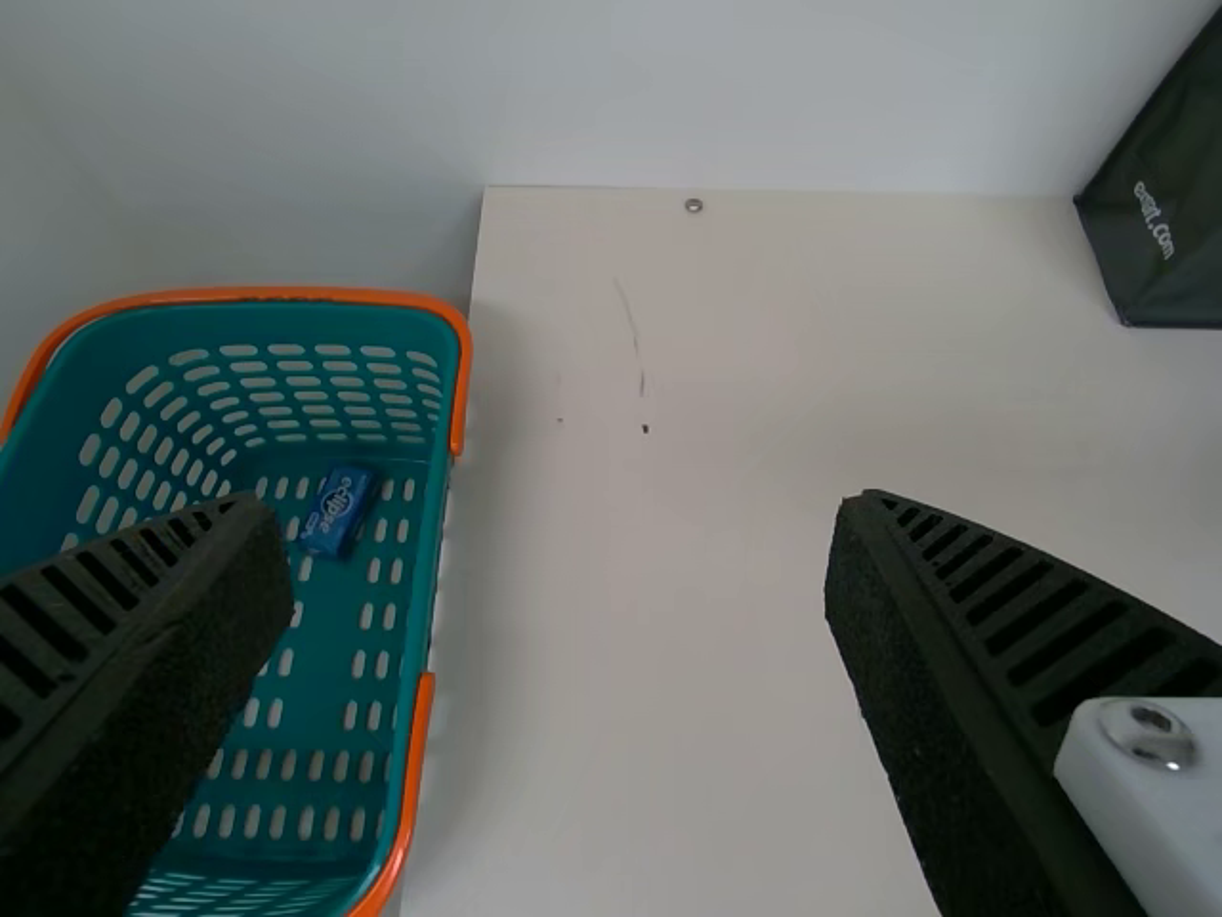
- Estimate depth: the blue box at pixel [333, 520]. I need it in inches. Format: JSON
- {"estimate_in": 23.6}
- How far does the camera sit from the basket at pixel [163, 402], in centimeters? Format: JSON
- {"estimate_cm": 54.0}
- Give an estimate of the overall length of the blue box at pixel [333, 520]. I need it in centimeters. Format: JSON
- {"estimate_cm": 7.7}
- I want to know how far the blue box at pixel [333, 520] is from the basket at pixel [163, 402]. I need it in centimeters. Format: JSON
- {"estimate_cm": 15.1}
